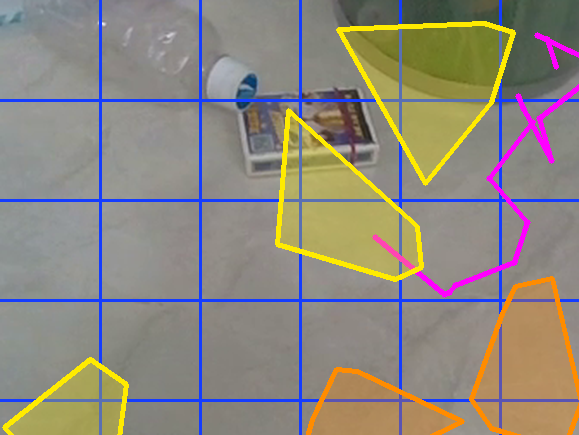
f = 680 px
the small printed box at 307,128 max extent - 8.7 centimetres
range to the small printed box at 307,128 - 44.8 centimetres
